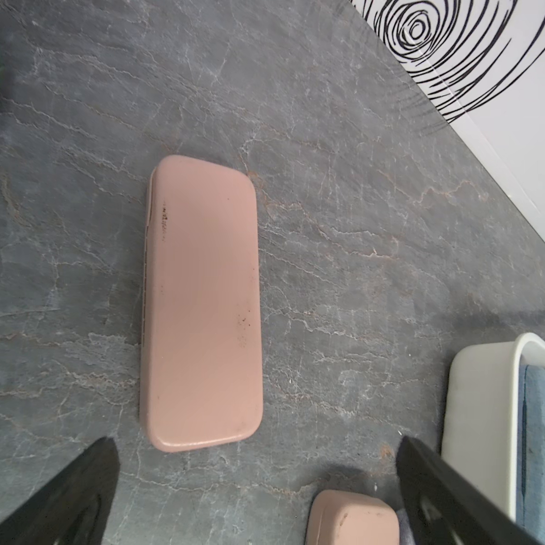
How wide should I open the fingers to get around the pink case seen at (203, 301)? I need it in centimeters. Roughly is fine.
7

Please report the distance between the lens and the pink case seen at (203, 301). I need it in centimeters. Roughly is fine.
18

